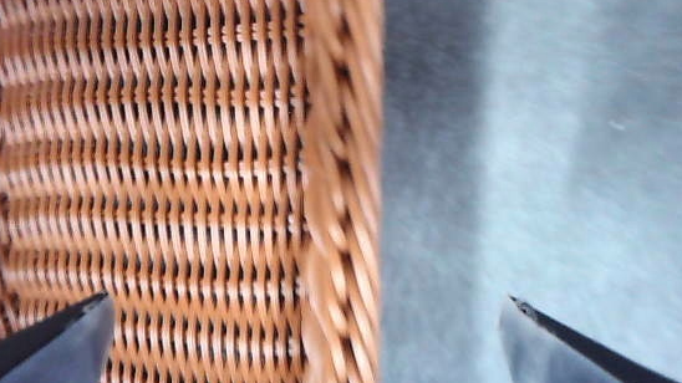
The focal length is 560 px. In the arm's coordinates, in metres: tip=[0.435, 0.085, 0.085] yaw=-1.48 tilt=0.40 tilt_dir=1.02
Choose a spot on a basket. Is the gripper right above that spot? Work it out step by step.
Basket: at (147, 111)
Going straight down, the gripper lands at: (381, 248)
Gap right in the picture ≈ -0.082 m
Gap up in the picture ≈ 0.047 m
Picture right, in the arm's axes = (cos(yaw), sin(yaw)) = (cos(-1.48), sin(-1.48)) = (0.091, -0.996)
Picture up, in the arm's axes = (-sin(yaw), cos(yaw)) = (0.996, 0.091)
Move = gap right * picture right + gap up * picture up = -0.082 * (0.091, -0.996) + 0.047 * (0.996, 0.091) = (0.039, 0.086) m
Target = tip + move = (0.435, 0.085) + (0.039, 0.086) = (0.474, 0.171) m
Distance to move = sqrt(0.039^2 + 0.086^2) = 0.094 m
Lined up (within 0.02 m)? 0.094 >= 0.02, so no
